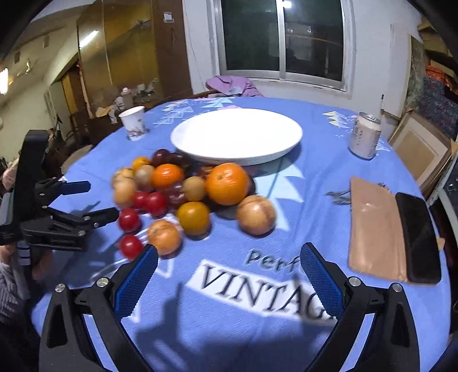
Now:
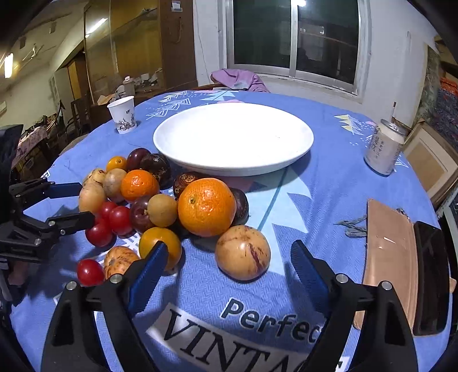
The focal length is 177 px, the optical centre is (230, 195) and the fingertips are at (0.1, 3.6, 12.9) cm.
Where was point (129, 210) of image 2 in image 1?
[164, 194]
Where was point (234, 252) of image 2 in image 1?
[251, 211]
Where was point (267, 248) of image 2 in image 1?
[274, 209]
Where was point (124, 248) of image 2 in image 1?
[164, 220]
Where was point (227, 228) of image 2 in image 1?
[244, 197]
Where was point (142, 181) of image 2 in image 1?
[172, 171]
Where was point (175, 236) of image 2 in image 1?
[206, 206]
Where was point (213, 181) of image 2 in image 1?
[232, 164]
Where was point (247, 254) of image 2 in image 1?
[261, 211]
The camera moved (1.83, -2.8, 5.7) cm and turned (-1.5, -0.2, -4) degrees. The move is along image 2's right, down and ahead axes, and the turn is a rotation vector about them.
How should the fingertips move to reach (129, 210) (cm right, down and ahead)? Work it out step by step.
Match in image 1: (164, 194)
Lens distortion: too large to triangulate
Estimated depth ≈ 15.2 cm
Right of the camera ≈ -9.8 cm
Down from the camera ≈ 1.5 cm
From the fingertips = (right, down, depth) - fingertips = (-9.8, 1.5, 15.2) - (0.1, 3.6, 12.9) = (-9.9, -2.1, 2.3) cm
Would closing now pinch that exact spot? no
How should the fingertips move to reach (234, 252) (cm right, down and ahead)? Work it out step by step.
Match in image 1: (251, 211)
Lens distortion: small
Corrected for the turn = (251, 211) rotated by (1.5, 0.2, 4) degrees = (251, 208)
Parallax in y = 208 - 252 = -44 px
Pixels from centre = 208 - 195 = 13 px
Depth = (focal length × move down - pixels from centre × move ahead) / parallax = (177 × (-2.8) - 13 × 5.7) / (-44) = (-495.6 - 74.1) / (-44) = -569.7 / (-44) = 12.9 cm
Right of the camera ≈ 0.3 cm
Down from the camera ≈ 4.4 cm
From the fingertips = (right, down, depth) - fingertips = (0.3, 4.4, 12.9) - (0.1, 3.6, 12.9) = (0.2, 0.8, 0.0) cm
Would closing now pinch that exact spot? yes
